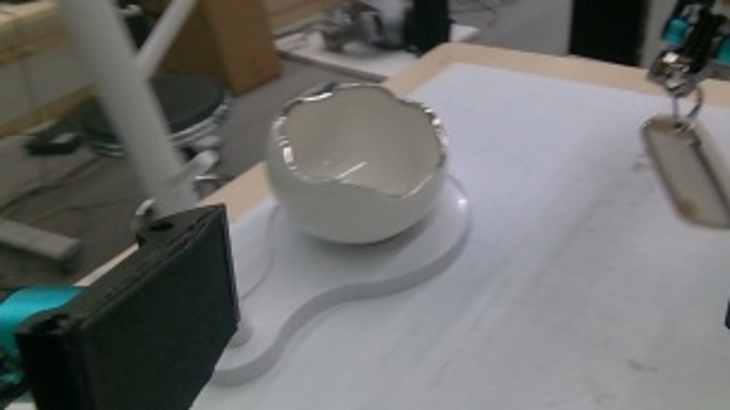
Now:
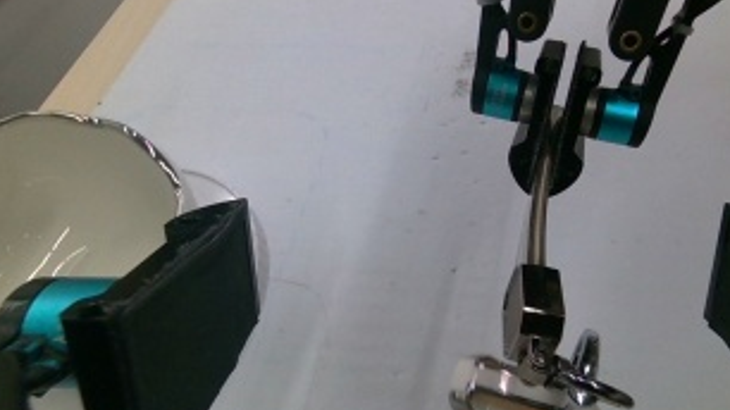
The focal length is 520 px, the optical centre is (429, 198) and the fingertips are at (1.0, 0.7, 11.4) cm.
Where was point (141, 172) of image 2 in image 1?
[420, 136]
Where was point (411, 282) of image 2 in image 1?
[574, 266]
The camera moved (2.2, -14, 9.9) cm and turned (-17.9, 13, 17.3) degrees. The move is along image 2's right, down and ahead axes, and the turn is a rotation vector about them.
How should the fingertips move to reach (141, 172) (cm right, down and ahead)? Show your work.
In image 1: (420, 136)
Lens distortion: small
Corrected for the turn = (420, 136) rotated by (17.9, -13, -17.3) degrees = (246, -19)
Parallax in y = -19 − 172 = -191 px
Pixels from centre = -19 − 198 = -217 px
Depth = (focal length × move down − pixels from centre × move ahead) ÷ parallax = (520 × (-14) − (-217) × 9.9) ÷ (-191) = (-7280 − (-2148.3)) ÷ (-191) = -5131.7 ÷ (-191) = 26.9 cm
Right of the camera = (x − centre x) × depth ÷ focal length = (141 − 429) × 26.9 ÷ 520 = -14.9 cm
Down from the camera = (y − centre y) × depth ÷ focal length = (172 − 198) × 26.9 ÷ 520 = -1.3 cm
Offset = (right, down, depth) − fingertips = (-14.9, -1.3, 26.9) − (1.0, 0.7, 11.4) = (-15.9, -2.0, 15.5) cm
Between the fingers? no
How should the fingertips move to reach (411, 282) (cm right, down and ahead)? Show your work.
In image 1: (574, 266)
Lens distortion: small
Corrected for the turn = (574, 266) rotated by (17.9, -13, -17.3) degrees = (444, 76)
Parallax in y = 76 − 282 = -206 px
Pixels from centre = 76 − 198 = -122 px
Depth = (focal length × move down − pixels from centre × move ahead) ÷ parallax = (520 × (-14) − (-122) × 9.9) ÷ (-206) = (-7280 − (-1207.8)) ÷ (-206) = -6072.2 ÷ (-206) = 29.5 cm
Right of the camera = (x − centre x) × depth ÷ focal length = (411 − 429) × 29.5 ÷ 520 = -1.0 cm
Down from the camera = (y − centre y) × depth ÷ focal length = (282 − 198) × 29.5 ÷ 520 = 4.8 cm
Offset = (right, down, depth) − fingertips = (-1.0, 4.8, 29.5) − (1.0, 0.7, 11.4) = (-2.0, 4.1, 18.1) cm
Between the fingers? no
